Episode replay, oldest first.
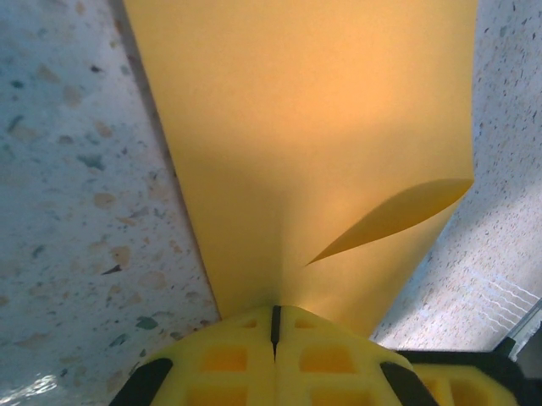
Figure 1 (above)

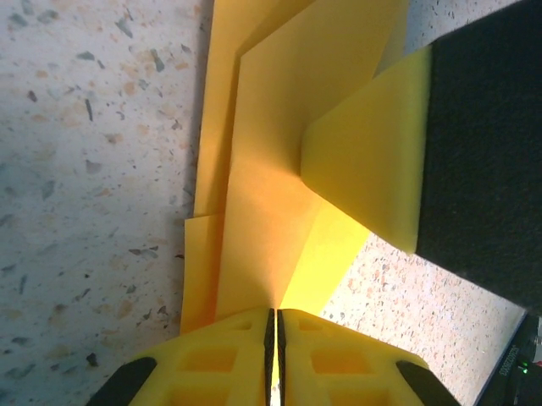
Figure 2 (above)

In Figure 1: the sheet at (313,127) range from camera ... 7 cm
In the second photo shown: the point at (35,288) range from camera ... 6 cm
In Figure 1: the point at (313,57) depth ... 7 cm
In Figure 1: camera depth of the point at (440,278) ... 17 cm
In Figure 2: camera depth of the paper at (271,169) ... 9 cm
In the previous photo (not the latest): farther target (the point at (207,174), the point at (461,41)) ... the point at (461,41)
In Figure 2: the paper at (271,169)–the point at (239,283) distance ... 3 cm
